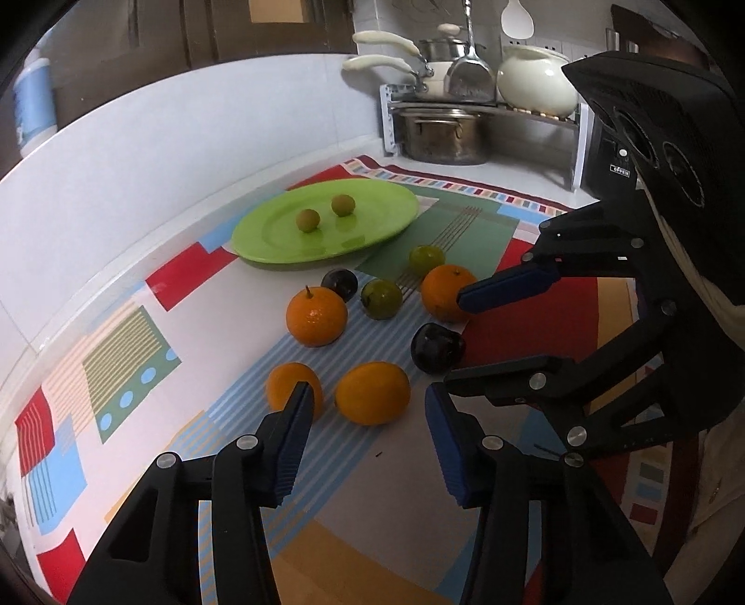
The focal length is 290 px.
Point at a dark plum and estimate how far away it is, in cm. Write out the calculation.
Location: (437, 348)
Opposite edges: (411, 339), (460, 361)
Size in pixels = sqrt((460 - 411)^2 + (361 - 339)^2) = 54 px
Real size ≈ 3.0 cm
Depth = focal length * real size / size in pixels = 290 * 3.0 / 54 = 16.1 cm
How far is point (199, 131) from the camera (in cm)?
26.1
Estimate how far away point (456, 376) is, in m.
0.119
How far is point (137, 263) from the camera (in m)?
0.254
